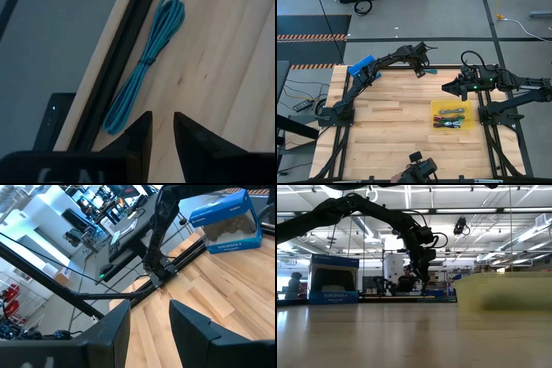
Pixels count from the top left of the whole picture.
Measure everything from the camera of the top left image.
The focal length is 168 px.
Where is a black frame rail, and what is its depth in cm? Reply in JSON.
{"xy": [110, 74], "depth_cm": 16.9}
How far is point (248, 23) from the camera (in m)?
0.182
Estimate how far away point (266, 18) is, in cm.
18.2
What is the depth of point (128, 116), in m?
0.168
